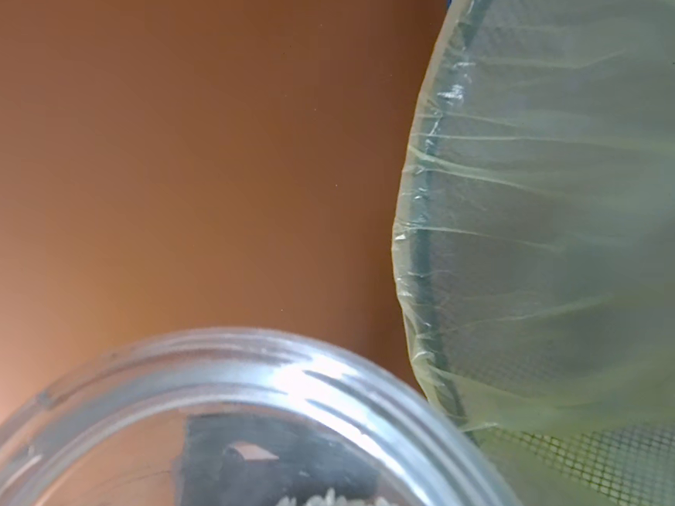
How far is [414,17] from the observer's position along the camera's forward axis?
678 mm

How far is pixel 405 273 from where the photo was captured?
257 mm

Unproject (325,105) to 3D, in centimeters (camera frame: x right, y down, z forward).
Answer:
(-2.0, -16.4, 63.6)

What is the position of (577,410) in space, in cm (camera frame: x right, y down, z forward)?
(9.8, 6.3, 24.6)

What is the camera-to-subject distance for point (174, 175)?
0.56 meters

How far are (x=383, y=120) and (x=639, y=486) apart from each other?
1.650 ft

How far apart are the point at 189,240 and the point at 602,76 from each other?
0.44m

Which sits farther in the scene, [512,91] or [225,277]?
[225,277]

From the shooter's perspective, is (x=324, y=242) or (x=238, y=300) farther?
(x=324, y=242)

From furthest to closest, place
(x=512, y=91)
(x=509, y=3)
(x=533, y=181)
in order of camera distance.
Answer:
1. (x=533, y=181)
2. (x=512, y=91)
3. (x=509, y=3)

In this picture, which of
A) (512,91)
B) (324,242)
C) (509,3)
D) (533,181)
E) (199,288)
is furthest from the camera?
(324,242)

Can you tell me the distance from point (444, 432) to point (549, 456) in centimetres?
16.0

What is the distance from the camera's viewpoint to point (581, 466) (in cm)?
23.6

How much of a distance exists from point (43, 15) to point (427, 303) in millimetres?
478

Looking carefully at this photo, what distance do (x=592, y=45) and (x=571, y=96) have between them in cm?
1.9

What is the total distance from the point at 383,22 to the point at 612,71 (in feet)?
1.56

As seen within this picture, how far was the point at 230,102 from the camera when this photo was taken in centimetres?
58.2

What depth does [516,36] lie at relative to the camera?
0.706 feet

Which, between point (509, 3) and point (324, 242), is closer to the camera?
point (509, 3)

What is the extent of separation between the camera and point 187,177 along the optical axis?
0.57 metres

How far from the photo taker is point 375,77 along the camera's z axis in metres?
0.66

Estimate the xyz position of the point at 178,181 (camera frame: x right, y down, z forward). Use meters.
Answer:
(-0.181, -0.075, 0.562)

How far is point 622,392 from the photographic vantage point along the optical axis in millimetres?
254
